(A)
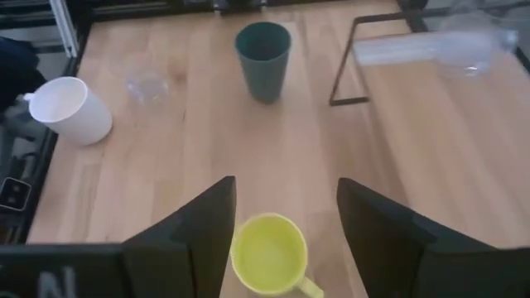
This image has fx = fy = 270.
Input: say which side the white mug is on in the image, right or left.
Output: Left.
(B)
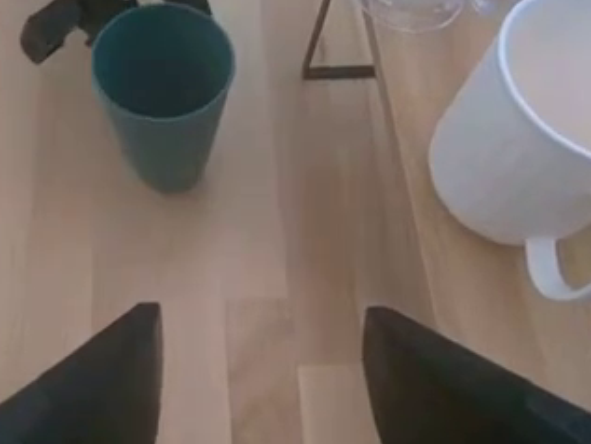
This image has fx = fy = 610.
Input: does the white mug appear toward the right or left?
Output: Right.
